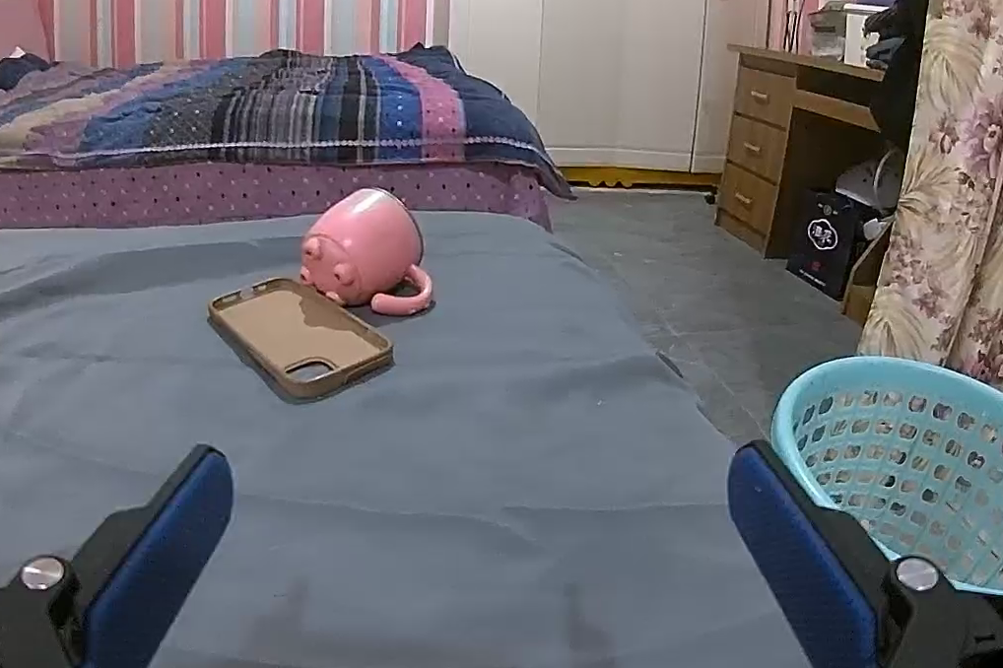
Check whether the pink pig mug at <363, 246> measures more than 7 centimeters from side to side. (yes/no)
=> yes
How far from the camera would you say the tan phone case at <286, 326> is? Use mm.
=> about 403 millimeters
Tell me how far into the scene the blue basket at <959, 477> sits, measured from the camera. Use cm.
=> about 34.1 centimeters
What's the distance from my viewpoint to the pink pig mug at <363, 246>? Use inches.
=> about 16.6 inches
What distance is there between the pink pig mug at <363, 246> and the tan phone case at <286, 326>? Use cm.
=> about 7.8 centimeters
